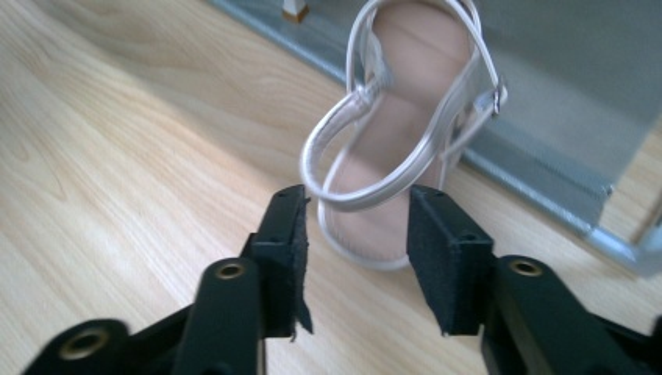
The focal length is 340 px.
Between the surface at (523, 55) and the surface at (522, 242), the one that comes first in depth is the surface at (522, 242).
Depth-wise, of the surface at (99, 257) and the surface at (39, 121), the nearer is the surface at (99, 257).
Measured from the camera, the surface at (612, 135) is 0.21 m away.
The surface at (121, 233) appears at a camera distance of 0.22 m.
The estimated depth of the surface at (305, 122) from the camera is 0.24 m.
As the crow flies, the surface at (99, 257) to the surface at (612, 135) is 0.34 m.
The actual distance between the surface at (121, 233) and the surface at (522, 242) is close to 0.25 m.
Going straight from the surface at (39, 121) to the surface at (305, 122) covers 0.21 m.
